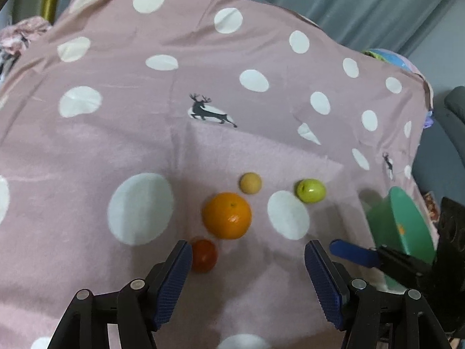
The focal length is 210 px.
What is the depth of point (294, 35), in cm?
41.9
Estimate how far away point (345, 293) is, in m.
0.068
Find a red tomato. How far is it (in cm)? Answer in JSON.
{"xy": [204, 255], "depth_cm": 16.5}
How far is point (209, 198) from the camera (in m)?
0.221
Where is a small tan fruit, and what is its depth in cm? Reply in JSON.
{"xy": [250, 182], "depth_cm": 24.1}
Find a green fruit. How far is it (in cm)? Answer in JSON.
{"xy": [310, 191], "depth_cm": 27.2}
